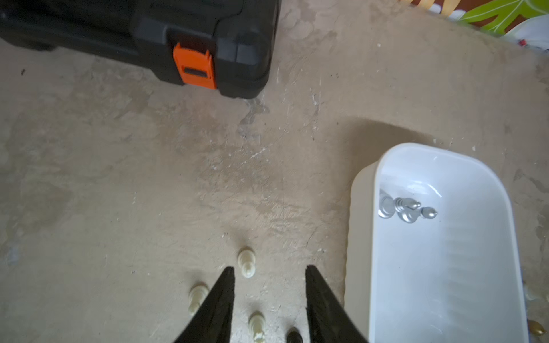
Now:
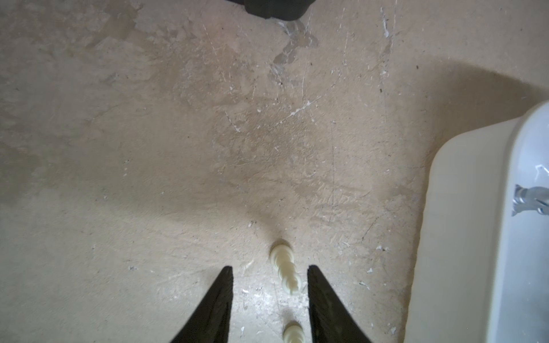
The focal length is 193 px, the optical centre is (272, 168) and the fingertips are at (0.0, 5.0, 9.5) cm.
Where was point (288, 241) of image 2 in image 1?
[252, 247]
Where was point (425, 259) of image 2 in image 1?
[349, 255]
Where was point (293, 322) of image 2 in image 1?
[257, 312]
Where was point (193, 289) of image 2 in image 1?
[179, 287]
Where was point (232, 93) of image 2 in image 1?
[211, 144]
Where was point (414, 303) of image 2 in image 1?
[346, 294]
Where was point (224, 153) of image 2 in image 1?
[205, 184]
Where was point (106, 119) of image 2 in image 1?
[123, 164]
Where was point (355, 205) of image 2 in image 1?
[300, 218]
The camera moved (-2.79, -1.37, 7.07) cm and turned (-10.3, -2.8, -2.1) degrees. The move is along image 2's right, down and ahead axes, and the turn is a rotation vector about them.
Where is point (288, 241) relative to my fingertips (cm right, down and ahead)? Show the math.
In image 1: (252, 247)
Lens distortion: small
Without the rotation = (252, 247) rotated by (10.3, 2.8, 2.1) degrees = (260, 208)
Shift in y = 208 - 241 = -33 px
Pixels from centre = 208 - 168 = 40 px
Depth = (focal length * move down - pixels from centre * move ahead) / shift = (193 * (-1.37) - 40 * 7.07) / (-33) = (-264.41 - 282.8) / (-33) = -547.21 / (-33) = 16.6 cm
Right of the camera ≈ 1.4 cm
Down from the camera ≈ 5.9 cm
Offset = (right, down, depth) - fingertips = (1.4, 5.9, 16.6) - (0.0, 5.0, 9.5) = (1.4, 0.9, 7.1) cm
Between the fingers? no
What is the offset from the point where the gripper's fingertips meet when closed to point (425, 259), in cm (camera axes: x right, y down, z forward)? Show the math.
In image 1: (349, 255)
Lens distortion: small
Without the rotation = (349, 255) rotated by (10.3, 2.8, 2.1) degrees = (352, 220)
Shift in x = 352 - 425 = -73 px
Pixels from centre = 352 - 272 = 80 px
Depth = (focal length * move right - pixels from centre * move ahead) / shift = (193 * (-2.79) - 80 * 7.07) / (-73) = (-538.47 - 565.6) / (-73) = -1104.07 / (-73) = 15.1 cm
Right of the camera ≈ 12.0 cm
Down from the camera ≈ 6.7 cm
Offset = (right, down, depth) - fingertips = (12.0, 6.7, 15.1) - (0.0, 5.0, 9.5) = (12.0, 1.7, 5.6) cm
Between the fingers? no
